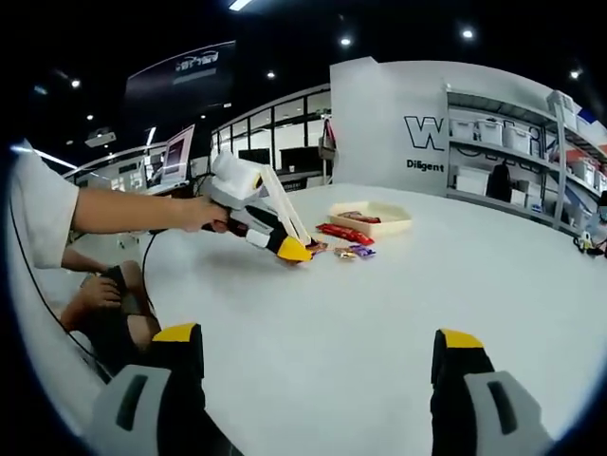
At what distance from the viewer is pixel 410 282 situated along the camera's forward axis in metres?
0.251

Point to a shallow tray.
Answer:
(384,219)

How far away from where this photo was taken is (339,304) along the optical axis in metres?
0.221

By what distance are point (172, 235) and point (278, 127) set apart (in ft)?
13.307

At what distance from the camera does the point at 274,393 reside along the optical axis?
0.118m

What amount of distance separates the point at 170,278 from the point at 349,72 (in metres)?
3.289

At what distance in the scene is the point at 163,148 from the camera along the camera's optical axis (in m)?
3.617

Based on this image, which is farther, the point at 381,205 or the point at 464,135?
the point at 464,135

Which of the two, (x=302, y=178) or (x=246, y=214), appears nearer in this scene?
(x=246, y=214)

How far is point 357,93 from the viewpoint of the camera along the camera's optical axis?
228.7 cm

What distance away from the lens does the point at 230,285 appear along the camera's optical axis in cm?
25.8

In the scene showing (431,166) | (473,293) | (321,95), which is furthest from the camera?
(321,95)

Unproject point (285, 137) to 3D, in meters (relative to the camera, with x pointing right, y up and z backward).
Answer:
(-0.617, 2.115, -3.736)

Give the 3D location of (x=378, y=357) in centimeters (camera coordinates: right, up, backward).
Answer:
(5.6, -10.4, -14.7)

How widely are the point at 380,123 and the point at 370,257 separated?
270.1 centimetres

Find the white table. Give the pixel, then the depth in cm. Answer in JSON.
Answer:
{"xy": [455, 284], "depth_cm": 23.2}

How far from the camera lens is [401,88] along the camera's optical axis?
1970 millimetres

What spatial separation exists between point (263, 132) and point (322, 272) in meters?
4.586

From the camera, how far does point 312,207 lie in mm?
658
